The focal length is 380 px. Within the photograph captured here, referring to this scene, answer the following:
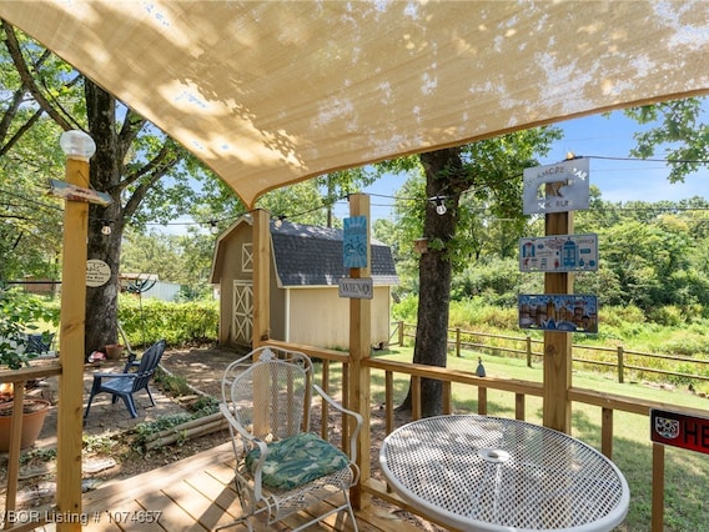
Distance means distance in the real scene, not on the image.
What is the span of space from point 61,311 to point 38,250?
47.0 ft

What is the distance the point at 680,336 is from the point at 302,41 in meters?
11.9

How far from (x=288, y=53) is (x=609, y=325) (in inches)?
454

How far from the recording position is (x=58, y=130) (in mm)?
9593

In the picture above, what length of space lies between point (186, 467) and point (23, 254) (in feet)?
44.7

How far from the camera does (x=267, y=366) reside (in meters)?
2.37

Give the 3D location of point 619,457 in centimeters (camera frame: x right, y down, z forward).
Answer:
(285, 206, 393)

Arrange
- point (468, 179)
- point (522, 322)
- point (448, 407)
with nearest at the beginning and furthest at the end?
point (522, 322)
point (448, 407)
point (468, 179)

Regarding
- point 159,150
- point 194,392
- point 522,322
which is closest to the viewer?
point 522,322

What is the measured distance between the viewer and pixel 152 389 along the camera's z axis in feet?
18.7

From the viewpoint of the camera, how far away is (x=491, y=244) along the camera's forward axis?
1468 centimetres

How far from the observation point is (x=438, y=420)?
1.73 meters

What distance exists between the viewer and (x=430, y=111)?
1.72m

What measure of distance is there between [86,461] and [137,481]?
1329mm

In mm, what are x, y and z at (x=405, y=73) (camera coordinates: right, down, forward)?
(204, -767, 1487)

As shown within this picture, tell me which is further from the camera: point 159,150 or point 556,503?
point 159,150

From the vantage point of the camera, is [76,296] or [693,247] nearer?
[76,296]

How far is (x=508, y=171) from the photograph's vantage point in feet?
13.7

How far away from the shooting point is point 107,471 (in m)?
3.28

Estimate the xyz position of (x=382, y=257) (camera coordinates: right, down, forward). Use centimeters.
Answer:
(81, -23, 1047)

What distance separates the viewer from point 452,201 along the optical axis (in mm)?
4345

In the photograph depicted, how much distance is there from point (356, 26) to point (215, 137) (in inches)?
47.1

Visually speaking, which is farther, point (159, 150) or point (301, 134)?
point (159, 150)
